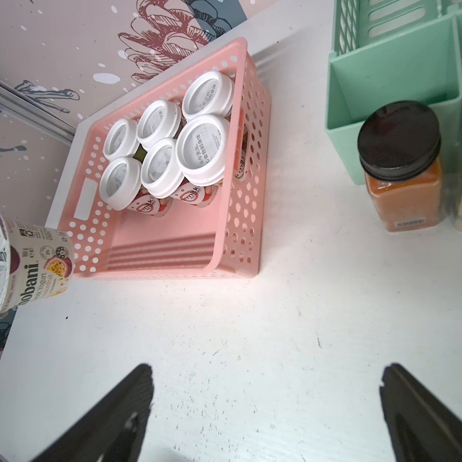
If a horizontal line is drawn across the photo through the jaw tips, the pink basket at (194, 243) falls above it.
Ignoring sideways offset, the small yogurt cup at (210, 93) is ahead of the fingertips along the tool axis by 285 millimeters.
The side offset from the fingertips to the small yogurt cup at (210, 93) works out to 70 millimeters left.
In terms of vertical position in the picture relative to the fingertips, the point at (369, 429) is further down.
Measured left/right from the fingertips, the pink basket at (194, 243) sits 99 millimeters left.
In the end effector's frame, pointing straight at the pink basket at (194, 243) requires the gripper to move down.
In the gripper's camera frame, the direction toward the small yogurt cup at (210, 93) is up.
